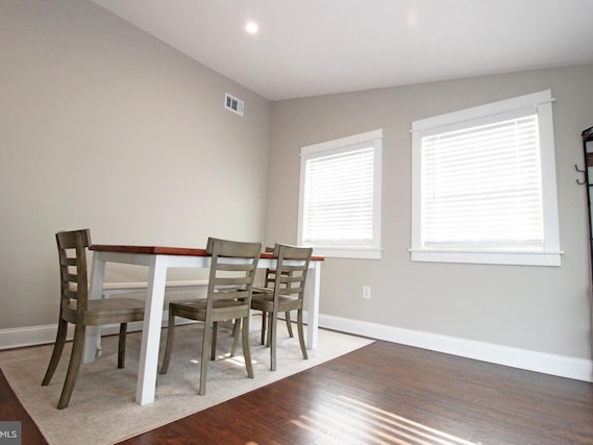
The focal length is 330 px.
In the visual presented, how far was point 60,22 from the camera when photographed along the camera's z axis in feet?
8.77

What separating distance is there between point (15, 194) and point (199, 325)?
206 cm

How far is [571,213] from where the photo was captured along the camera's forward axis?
262cm

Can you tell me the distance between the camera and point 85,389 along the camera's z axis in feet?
5.77

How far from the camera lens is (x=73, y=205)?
272 cm

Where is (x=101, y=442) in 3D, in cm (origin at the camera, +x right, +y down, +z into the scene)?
(-79, 89, 129)

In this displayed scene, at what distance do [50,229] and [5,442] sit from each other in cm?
178

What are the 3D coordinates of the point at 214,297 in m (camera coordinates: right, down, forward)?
(-0.48, 0.44, 1.89)

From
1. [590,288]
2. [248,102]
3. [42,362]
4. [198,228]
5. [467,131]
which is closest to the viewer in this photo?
[42,362]

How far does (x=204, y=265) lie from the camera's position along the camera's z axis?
6.39 ft

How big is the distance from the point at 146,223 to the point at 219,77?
6.73 feet

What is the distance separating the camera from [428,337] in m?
3.14

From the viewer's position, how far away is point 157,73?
3388 millimetres

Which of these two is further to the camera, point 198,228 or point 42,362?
point 198,228

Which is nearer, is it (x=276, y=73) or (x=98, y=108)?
(x=98, y=108)

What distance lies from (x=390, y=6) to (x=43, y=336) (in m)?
3.69

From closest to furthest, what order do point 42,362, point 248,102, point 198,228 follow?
point 42,362, point 198,228, point 248,102

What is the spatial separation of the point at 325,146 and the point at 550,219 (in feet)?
7.87

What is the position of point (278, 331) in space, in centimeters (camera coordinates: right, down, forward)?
(-19, 115, 345)

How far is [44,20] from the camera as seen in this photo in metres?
2.58

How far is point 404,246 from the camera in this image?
3.40 m

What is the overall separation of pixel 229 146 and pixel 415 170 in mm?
2256

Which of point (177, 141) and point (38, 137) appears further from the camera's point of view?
point (177, 141)
